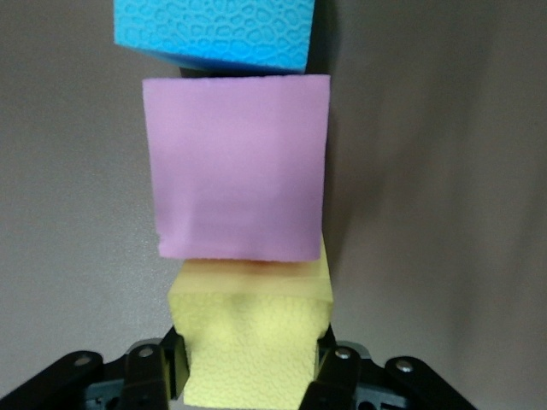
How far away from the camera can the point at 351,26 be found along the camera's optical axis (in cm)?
15.3

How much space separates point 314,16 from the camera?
15.1 centimetres

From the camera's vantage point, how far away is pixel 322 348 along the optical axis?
124mm

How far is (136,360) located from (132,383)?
0.02 m

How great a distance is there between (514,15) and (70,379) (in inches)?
9.11

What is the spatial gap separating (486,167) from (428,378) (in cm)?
12.7

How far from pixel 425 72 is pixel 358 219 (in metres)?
0.08

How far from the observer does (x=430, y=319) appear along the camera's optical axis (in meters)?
0.21

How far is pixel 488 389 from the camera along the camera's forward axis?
0.744ft

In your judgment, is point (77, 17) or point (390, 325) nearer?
point (77, 17)

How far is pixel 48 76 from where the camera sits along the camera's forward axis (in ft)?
0.50

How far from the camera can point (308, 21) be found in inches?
3.82

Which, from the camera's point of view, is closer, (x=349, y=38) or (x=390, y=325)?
(x=349, y=38)

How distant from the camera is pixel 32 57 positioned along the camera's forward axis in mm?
149

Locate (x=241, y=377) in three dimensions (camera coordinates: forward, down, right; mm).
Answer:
(129, 66, -14)

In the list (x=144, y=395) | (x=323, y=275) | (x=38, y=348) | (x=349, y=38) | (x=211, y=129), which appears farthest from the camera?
(x=38, y=348)

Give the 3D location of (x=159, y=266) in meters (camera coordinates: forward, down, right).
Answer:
(0.185, 0.032, -0.065)

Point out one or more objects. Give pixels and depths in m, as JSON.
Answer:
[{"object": "pink block", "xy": [237, 167], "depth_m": 0.110}, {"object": "yellow block", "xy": [251, 342], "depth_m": 0.123}, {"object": "blue block", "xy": [213, 33], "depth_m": 0.098}]
